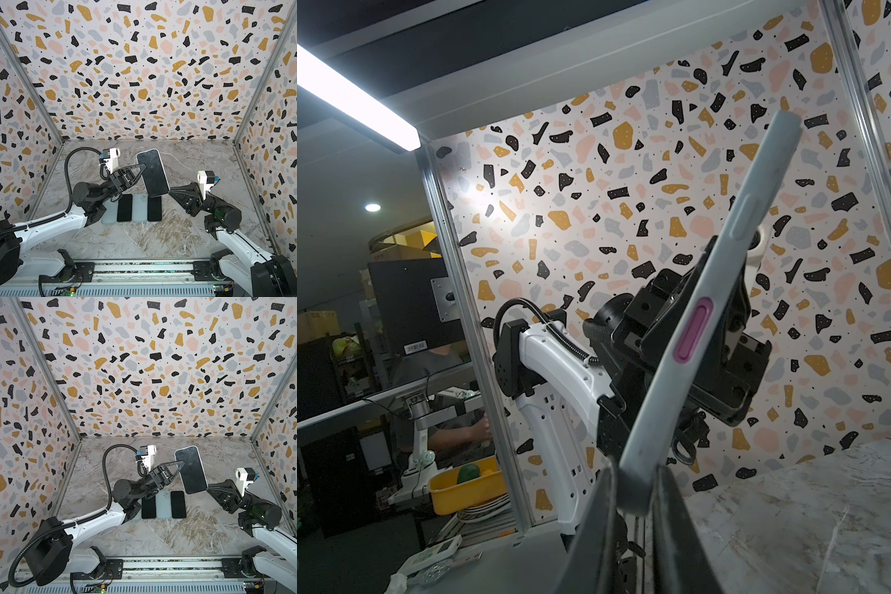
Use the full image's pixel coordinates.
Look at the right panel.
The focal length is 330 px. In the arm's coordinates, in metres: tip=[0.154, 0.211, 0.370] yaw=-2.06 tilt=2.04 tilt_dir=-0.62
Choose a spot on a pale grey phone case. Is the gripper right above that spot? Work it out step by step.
Pale grey phone case: pixel (708, 308)
Where the gripper would land: (633, 485)
Error right in the picture ≈ 0.035 m
Error up in the picture ≈ 0.009 m
Picture right, in the arm's axes = (cos(yaw), sin(yaw)) = (cos(-2.06), sin(-2.06)) = (-0.470, -0.883)
Picture up, in the arm's axes = (-sin(yaw), cos(yaw)) = (0.883, -0.470)
Move = error right × picture right + error up × picture up = 0.035 × (-0.470, -0.883) + 0.009 × (0.883, -0.470) = (-0.009, -0.035) m
Goal = tip + move = (0.154, 0.211) + (-0.009, -0.035) = (0.145, 0.176) m
Distance to move = √((-0.009)² + (-0.035)²) = 0.036 m
Lined up (within 0.02 m)? 0.036 ≥ 0.02, so no
